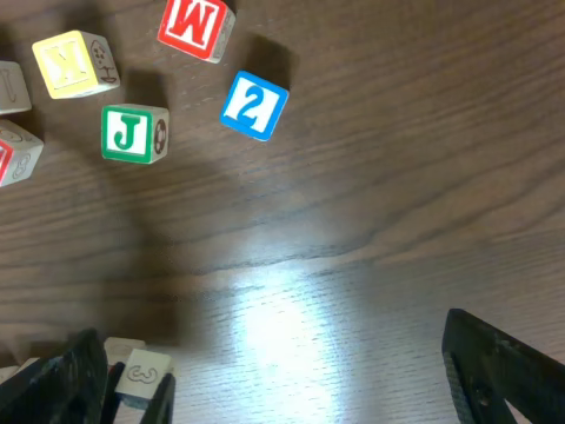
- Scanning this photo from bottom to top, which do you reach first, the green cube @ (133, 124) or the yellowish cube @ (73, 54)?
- the green cube
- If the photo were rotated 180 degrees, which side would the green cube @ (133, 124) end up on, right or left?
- right
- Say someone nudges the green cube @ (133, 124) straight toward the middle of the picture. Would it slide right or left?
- right
